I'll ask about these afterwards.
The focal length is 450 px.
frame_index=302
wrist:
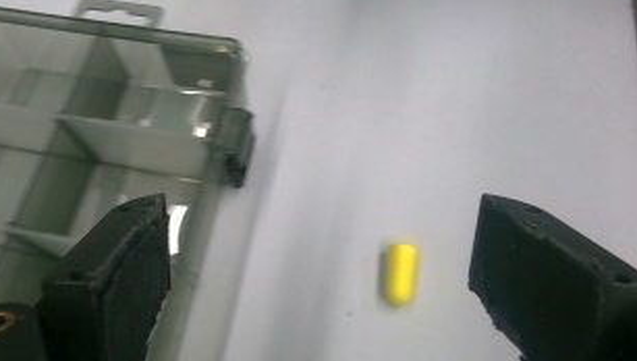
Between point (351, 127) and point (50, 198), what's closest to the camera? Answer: point (50, 198)
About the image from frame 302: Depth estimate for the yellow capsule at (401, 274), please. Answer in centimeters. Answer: 18.6cm
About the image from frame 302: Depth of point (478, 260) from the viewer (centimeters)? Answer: 9.9cm
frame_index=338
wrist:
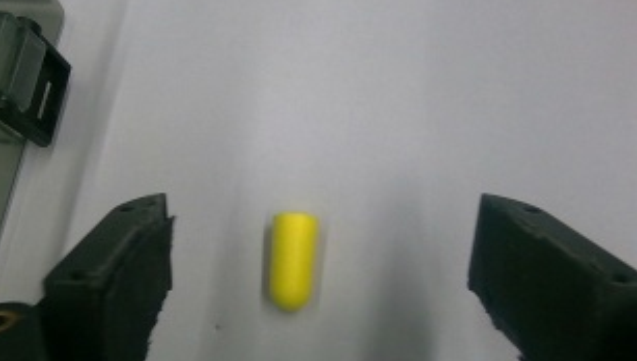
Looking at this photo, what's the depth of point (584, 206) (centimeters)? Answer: 13.6cm
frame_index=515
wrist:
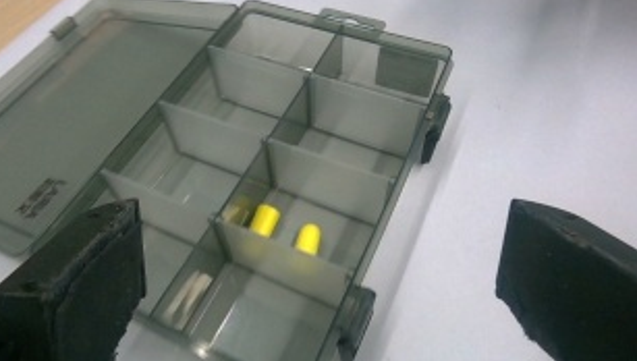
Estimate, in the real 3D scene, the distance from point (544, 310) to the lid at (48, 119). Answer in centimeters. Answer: 29.2cm
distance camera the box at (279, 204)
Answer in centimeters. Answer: 24.1cm
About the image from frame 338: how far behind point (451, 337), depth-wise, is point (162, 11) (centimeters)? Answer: 2.7cm
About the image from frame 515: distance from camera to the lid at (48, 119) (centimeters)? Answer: 27.4cm
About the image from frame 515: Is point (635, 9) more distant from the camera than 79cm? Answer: no
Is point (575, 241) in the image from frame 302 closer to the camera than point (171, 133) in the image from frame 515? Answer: yes
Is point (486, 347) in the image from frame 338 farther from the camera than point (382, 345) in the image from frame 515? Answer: no
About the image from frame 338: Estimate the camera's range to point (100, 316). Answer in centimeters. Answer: 6.0cm
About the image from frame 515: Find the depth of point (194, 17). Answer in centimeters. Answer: 30.7cm
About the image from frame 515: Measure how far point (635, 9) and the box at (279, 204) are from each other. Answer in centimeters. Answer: 29.8cm
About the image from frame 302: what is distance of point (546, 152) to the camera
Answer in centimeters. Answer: 22.5cm
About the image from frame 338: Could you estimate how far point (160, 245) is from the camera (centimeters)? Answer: 8.5cm
